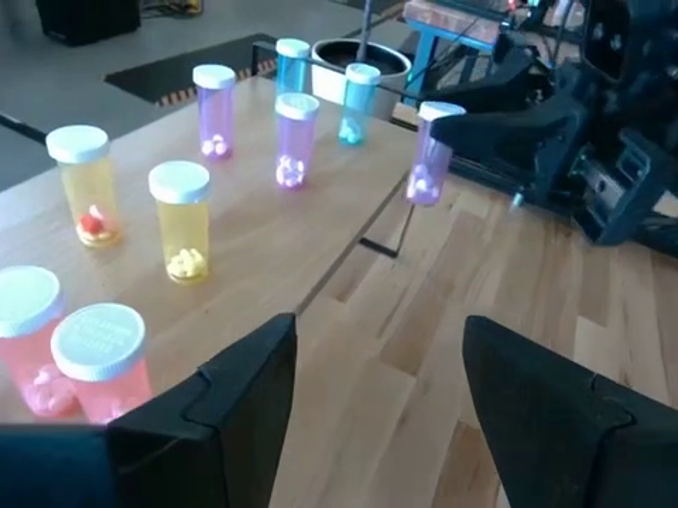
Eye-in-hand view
Give the 3D distance separating pixel (504, 26) and pixel (81, 397).
(A) 39.9 cm
(B) 167.8 cm
(C) 19.4 cm
(D) 81.8 cm
Answer: B
At what distance from the camera does pixel (541, 469) appear?
(A) 7.3 cm
(B) 16.0 cm
Answer: A
For this image, determine the depth of pixel (504, 26).
(A) 38.7 cm
(B) 148.7 cm
(C) 75.9 cm
Answer: B
I need the actual distance from pixel (134, 209) to pixel (106, 78), not the on-screen one.
(A) 282.7 cm
(B) 592.8 cm
(C) 1243.1 cm
Answer: A
Give me the depth of pixel (420, 31).
(A) 158.7 cm
(B) 226.3 cm
Answer: A
depth from camera for pixel (82, 299)
(A) 48.8 cm
(B) 104.8 cm
(C) 22.7 cm
Answer: C
Pixel (106, 78): more than 200 cm from the lens or not?
(A) Yes
(B) No
Answer: A
